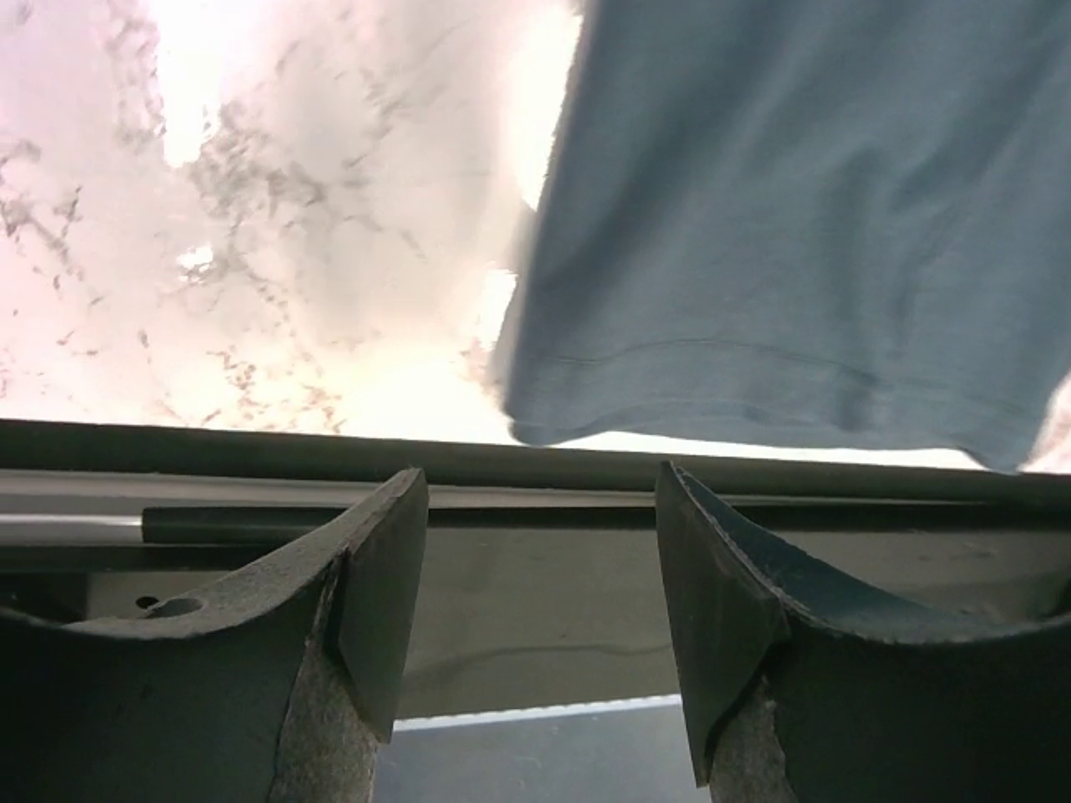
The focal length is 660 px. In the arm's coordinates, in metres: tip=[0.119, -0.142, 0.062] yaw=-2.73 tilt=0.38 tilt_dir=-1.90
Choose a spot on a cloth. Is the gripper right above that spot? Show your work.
Cloth: pixel (800, 246)
Spot straight below the gripper: (490, 366)
Offset right in the image ≈ 0.094 m
Offset up in the image ≈ 0.028 m
Image right, in the arm's axes = (cos(yaw), sin(yaw)) = (cos(-2.73), sin(-2.73)) = (-0.916, -0.400)
Image up, in the arm's axes = (-sin(yaw), cos(yaw)) = (0.400, -0.916)
Move = offset right × image right + offset up × image up = 0.094 × (-0.916, -0.400) + 0.028 × (0.400, -0.916) = (-0.075, -0.063) m
New position = tip + move = (0.119, -0.142) + (-0.075, -0.063) = (0.044, -0.205) m
Length of the move = √((-0.075)² + (-0.063)²) = 0.098 m
Lined up (within 0.02 m)? 0.098 ≥ 0.02, so no
